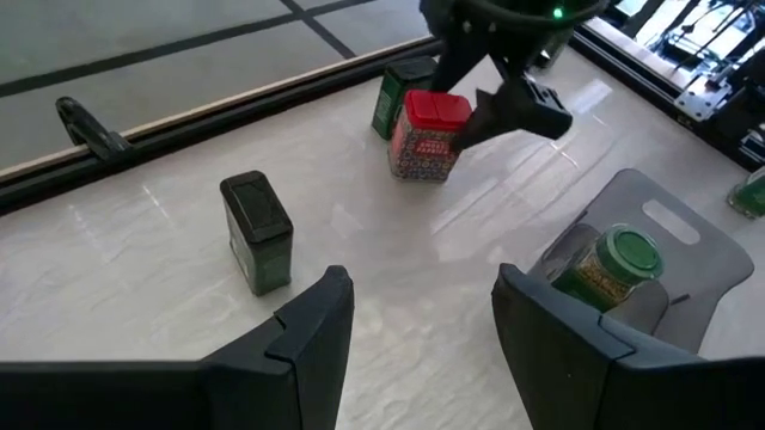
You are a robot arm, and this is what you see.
1. If the image were flipped left-to-right, on which side of the red-topped jar seen at <436, 112> would the green-lidded jar seen at <619, 262> be, left or right?
Left
2. After swapping the red-topped jar seen at <436, 112> with the green-lidded jar seen at <619, 262>, is the red-topped jar seen at <436, 112> on the right or left side of the green-lidded jar seen at <619, 262>, as seen by the camera?
Right
3. Which of the red-topped jar seen at <436, 112> or the green-lidded jar seen at <619, 262> would a wiper moving upward from the image's bottom border reach sooner?
The green-lidded jar
